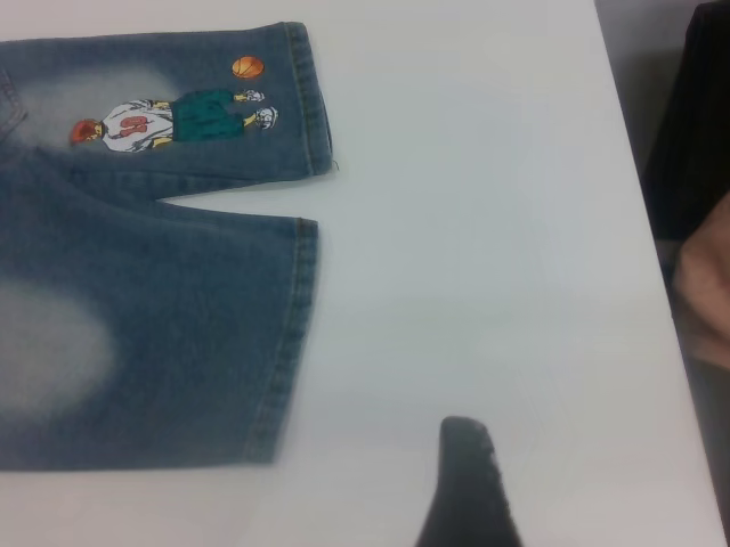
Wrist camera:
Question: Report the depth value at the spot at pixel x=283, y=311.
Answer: The depth is 18.8 inches.

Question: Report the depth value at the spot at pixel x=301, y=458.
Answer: The depth is 16.5 inches.

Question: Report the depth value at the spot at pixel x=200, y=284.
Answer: The depth is 19.3 inches.

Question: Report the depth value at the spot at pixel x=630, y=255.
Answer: The depth is 19.4 inches.

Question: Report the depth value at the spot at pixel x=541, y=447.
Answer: The depth is 16.4 inches.

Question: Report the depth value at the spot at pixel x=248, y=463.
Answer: The depth is 16.4 inches.

